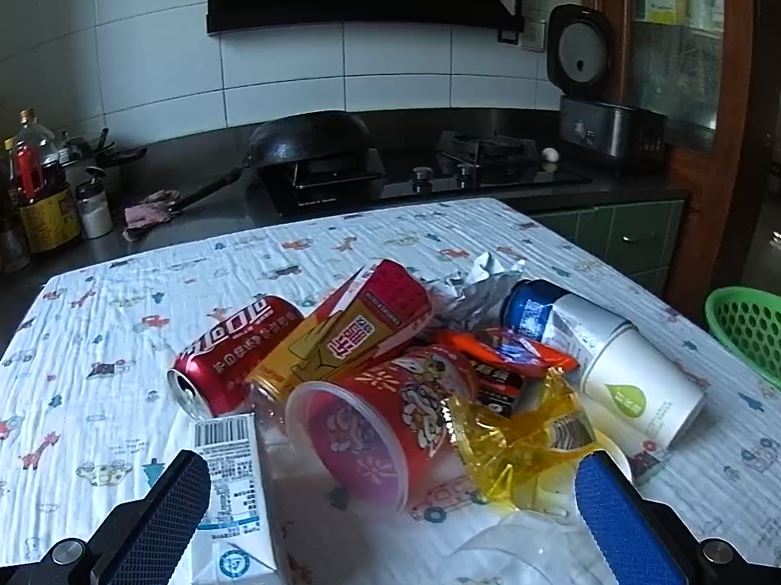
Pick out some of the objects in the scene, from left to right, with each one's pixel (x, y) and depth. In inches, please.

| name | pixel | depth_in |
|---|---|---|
| red soda can | [208, 378] | 11.6 |
| red yellow drink carton | [375, 313] | 12.6 |
| red plastic cup | [379, 430] | 8.7 |
| yellow plastic wrapper | [505, 459] | 9.1 |
| blue can | [526, 311] | 14.5 |
| white paper cup | [630, 377] | 11.6 |

